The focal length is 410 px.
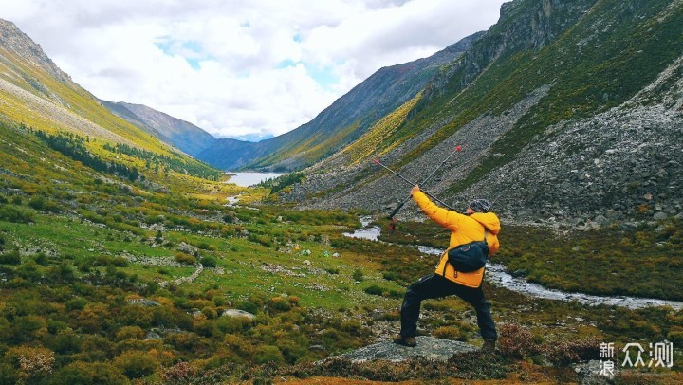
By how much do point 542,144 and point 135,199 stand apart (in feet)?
217

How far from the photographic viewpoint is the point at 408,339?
13.4 metres

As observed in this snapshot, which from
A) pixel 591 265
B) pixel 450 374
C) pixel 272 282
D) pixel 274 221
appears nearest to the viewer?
pixel 450 374

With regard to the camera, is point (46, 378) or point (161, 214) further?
point (161, 214)

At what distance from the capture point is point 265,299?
25406 millimetres

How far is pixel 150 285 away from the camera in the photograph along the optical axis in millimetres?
23844

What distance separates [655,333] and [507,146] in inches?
2413

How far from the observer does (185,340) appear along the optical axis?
17562mm

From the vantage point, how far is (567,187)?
54.7 meters

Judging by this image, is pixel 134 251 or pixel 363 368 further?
pixel 134 251

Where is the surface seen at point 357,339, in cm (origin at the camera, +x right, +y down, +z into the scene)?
(78, 731, 2053)

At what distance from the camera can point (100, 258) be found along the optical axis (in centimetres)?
2634

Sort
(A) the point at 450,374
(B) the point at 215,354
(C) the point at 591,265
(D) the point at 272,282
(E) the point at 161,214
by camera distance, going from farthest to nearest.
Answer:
1. (E) the point at 161,214
2. (C) the point at 591,265
3. (D) the point at 272,282
4. (B) the point at 215,354
5. (A) the point at 450,374

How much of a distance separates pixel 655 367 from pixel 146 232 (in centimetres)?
3862

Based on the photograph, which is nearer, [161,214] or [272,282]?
[272,282]

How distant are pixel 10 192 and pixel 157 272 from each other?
2394 cm

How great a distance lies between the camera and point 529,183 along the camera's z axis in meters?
61.1

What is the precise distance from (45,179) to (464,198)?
61.8 m

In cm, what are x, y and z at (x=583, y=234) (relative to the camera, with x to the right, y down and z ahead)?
(2682, 467, 4553)

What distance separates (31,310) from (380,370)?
15194 millimetres

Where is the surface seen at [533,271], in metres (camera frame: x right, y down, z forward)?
(17.52, 7.22, 37.53)

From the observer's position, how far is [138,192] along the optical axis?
75.1 m

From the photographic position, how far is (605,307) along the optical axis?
90.2ft
